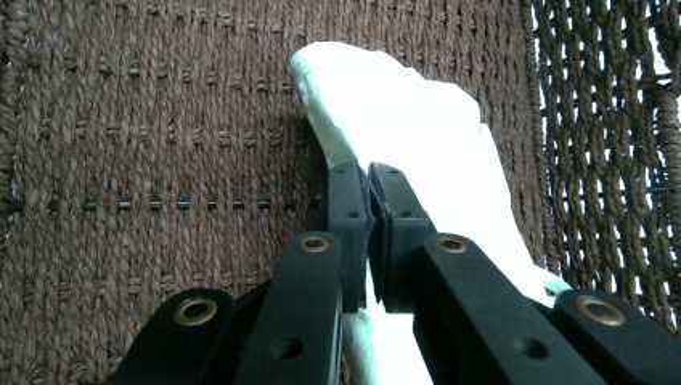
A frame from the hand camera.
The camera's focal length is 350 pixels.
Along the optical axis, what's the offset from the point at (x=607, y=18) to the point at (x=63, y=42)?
Approx. -1.9 inches
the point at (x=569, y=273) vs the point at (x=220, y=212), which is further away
The point at (x=569, y=273)
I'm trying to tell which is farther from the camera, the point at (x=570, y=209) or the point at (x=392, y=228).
The point at (x=570, y=209)
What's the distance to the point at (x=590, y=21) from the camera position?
Approx. 7.3 inches
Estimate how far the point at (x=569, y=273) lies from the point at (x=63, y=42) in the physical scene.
Approx. 10.2 inches
